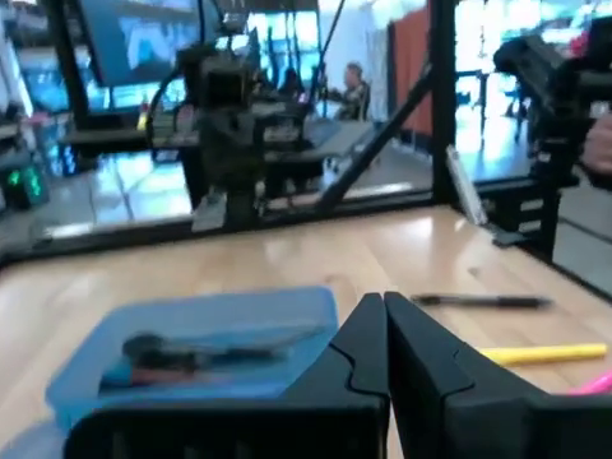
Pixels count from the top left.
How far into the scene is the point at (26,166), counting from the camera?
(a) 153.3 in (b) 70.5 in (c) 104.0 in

a

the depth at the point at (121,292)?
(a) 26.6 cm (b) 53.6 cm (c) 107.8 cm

b

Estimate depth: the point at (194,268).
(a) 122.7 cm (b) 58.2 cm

b

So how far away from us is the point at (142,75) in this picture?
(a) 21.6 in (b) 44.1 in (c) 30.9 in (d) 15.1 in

b

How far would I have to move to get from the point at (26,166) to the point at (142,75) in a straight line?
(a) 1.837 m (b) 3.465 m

b

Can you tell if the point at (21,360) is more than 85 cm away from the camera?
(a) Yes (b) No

b

